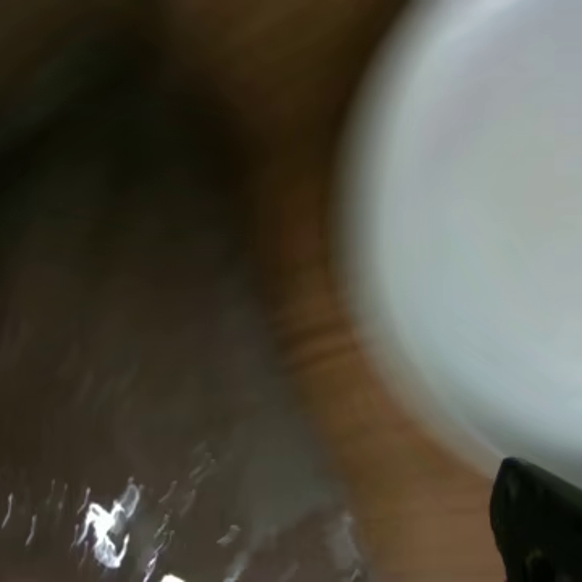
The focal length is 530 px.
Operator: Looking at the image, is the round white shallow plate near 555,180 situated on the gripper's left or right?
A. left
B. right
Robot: B. right
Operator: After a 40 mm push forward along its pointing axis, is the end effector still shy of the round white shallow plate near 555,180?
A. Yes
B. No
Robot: A. Yes
